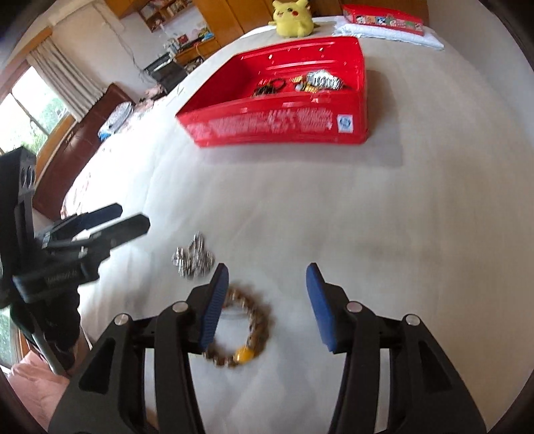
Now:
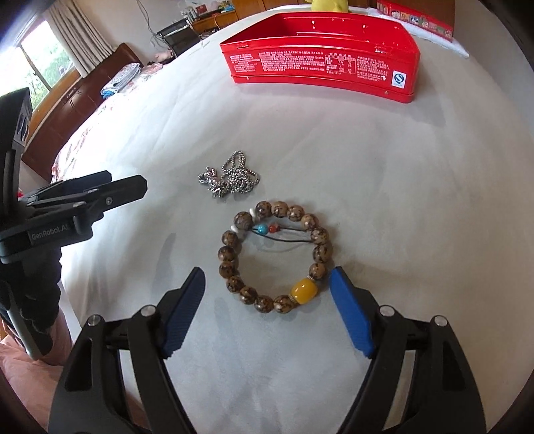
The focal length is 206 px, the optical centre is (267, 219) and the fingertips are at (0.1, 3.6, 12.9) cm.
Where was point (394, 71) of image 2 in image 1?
[339, 115]
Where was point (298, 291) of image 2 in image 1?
[239, 355]
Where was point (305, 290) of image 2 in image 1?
[244, 355]
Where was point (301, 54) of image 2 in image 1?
[245, 117]
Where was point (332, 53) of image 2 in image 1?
[272, 111]
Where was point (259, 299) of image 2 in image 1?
[214, 357]
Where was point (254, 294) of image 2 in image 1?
[211, 354]
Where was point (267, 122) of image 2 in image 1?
[222, 198]
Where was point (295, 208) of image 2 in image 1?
[235, 290]
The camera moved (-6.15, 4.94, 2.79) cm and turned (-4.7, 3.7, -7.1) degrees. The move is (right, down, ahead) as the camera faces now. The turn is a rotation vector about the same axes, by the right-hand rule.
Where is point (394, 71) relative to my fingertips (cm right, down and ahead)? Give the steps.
Same point in image 1: (339, 115)
Lens distortion: too large to triangulate
Estimated depth ≈ 14.0 cm
Right of the camera ≈ 13.2 cm
Down from the camera ≈ -15.3 cm
From the fingertips = (right, down, depth) - fingertips = (13.2, -15.3, 14.0) - (0.1, 3.6, 12.9) = (13.1, -18.9, 1.1) cm
If I closed now, would that point be between the fingertips? no
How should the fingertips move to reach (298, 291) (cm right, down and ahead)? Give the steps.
Same point in image 1: (239, 355)
Lens distortion: too large to triangulate
Estimated depth ≈ 11.2 cm
Right of the camera ≈ 1.7 cm
Down from the camera ≈ 4.1 cm
From the fingertips = (right, down, depth) - fingertips = (1.7, 4.1, 11.2) - (0.1, 3.6, 12.9) = (1.6, 0.5, -1.7) cm
If I closed now, would that point be between the fingertips? yes
